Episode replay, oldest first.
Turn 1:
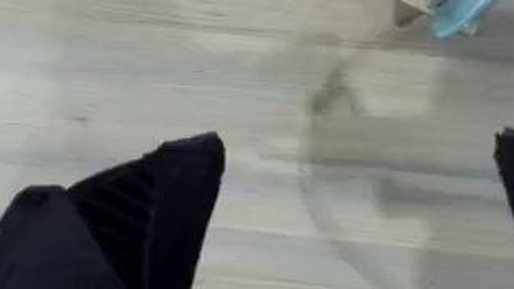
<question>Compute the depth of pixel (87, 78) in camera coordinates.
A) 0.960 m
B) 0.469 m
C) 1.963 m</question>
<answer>B</answer>
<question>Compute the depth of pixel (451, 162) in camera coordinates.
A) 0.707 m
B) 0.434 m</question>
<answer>B</answer>
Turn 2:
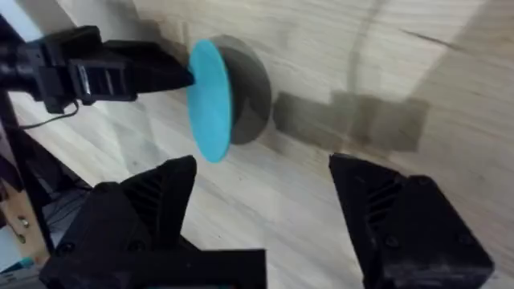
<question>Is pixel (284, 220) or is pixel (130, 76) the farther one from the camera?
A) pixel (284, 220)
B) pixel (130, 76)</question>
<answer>A</answer>
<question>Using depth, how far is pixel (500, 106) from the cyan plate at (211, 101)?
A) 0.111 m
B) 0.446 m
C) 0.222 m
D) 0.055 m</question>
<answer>C</answer>
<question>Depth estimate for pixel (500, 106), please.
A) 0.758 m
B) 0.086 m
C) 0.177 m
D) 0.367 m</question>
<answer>C</answer>
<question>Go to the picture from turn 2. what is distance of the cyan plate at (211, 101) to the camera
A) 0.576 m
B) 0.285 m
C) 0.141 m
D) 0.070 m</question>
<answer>B</answer>
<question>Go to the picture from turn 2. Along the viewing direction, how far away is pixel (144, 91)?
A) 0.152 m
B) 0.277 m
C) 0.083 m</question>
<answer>B</answer>
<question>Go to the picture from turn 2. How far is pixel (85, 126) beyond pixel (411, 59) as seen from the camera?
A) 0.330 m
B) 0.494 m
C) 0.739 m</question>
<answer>A</answer>
